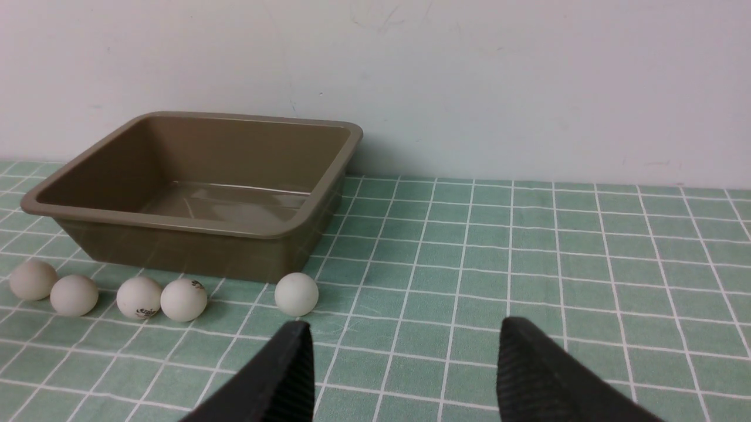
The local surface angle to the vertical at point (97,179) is 7°.
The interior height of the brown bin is 9.1 centimetres.
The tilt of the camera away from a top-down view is 56°.
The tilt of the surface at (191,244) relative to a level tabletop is 76°.
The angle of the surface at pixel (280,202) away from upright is 90°.
